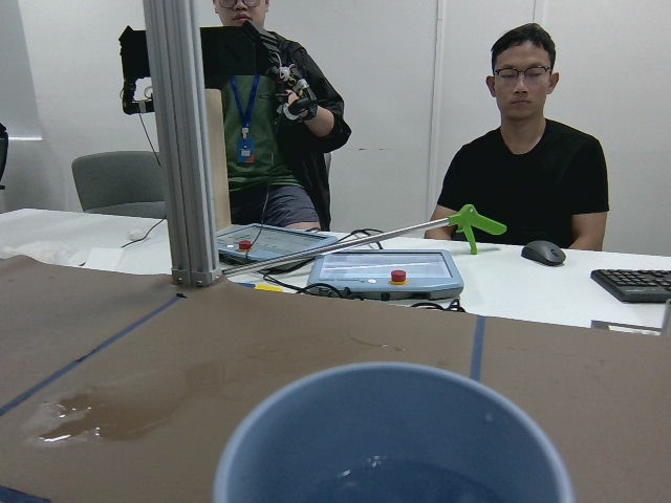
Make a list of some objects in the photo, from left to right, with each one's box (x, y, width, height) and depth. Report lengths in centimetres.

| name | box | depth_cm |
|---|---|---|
| aluminum profile post | [144, 0, 77, 286] | 59.8 |
| blue badge | [237, 135, 18, 30] | 166.2 |
| green reacher grabber | [449, 204, 57, 51] | 114.9 |
| black computer mouse | [521, 240, 45, 26] | 111.3 |
| black keyboard | [590, 269, 81, 34] | 92.8 |

